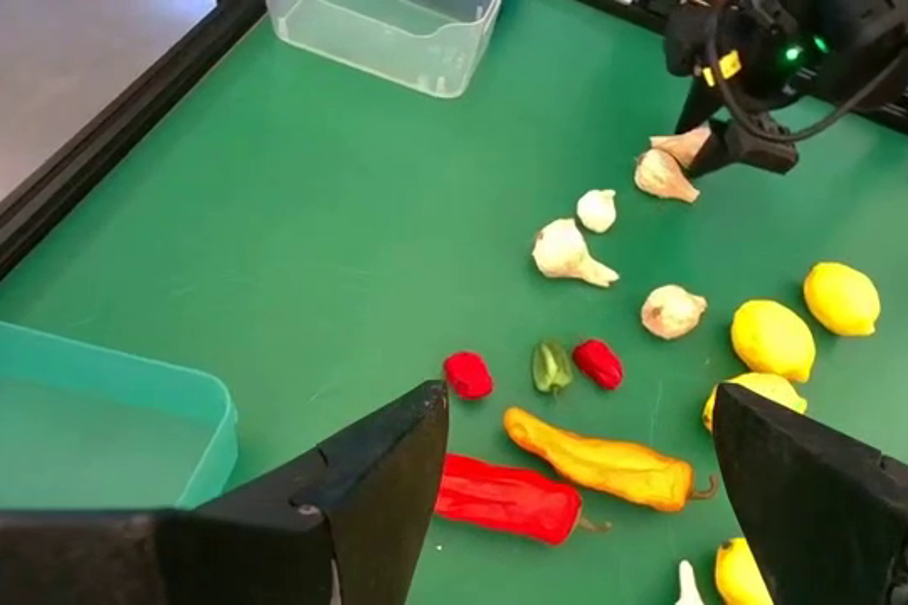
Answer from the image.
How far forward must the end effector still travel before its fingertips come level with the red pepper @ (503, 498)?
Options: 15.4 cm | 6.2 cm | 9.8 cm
15.4 cm
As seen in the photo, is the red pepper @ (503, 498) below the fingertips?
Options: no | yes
yes
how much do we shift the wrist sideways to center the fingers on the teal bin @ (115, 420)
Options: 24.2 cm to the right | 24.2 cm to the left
24.2 cm to the left
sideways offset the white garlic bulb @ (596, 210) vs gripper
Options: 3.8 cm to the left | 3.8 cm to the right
3.8 cm to the right
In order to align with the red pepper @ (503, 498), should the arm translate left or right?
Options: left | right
left
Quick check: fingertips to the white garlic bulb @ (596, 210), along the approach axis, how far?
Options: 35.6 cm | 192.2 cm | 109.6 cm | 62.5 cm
35.6 cm
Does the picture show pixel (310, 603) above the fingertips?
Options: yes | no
no
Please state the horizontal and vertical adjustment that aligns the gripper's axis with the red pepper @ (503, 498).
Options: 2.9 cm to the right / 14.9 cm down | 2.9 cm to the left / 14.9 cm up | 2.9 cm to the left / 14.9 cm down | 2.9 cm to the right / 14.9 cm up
2.9 cm to the left / 14.9 cm down
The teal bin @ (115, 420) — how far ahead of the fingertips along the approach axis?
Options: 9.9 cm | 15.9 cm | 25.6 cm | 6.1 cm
15.9 cm
